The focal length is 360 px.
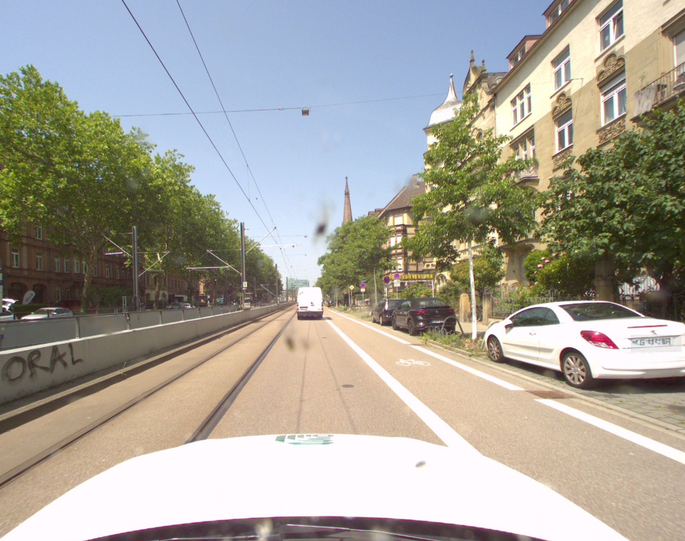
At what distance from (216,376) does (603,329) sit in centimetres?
677

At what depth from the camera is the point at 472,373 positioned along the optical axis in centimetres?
757

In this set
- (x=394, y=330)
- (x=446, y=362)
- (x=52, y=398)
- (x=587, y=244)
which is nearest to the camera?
(x=52, y=398)

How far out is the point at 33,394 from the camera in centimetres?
490

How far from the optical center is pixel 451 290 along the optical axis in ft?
80.5

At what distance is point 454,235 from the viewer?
1180 cm

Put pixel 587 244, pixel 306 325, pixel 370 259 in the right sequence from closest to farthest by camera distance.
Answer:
pixel 587 244 < pixel 306 325 < pixel 370 259

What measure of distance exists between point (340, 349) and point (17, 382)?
7.98 meters

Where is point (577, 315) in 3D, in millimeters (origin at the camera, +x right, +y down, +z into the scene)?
(3972, 793, 6680)

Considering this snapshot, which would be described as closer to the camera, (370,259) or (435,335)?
(435,335)

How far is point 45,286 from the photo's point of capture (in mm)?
40091

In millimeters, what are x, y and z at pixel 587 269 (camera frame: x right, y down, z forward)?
(7482, 33, 12227)

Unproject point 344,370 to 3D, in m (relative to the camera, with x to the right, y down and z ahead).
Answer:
(0.01, 2.18, 7.80)

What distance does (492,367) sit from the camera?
328 inches

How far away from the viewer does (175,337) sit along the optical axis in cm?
1109

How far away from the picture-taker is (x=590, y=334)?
6.19 metres

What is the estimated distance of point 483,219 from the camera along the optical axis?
38.4 ft

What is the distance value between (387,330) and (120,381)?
13504 mm

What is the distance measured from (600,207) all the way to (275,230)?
19.2m

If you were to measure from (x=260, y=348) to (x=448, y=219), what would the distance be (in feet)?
22.3

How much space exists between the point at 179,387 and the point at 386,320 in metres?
14.7

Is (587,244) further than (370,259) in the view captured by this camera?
No

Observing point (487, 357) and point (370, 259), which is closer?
point (487, 357)
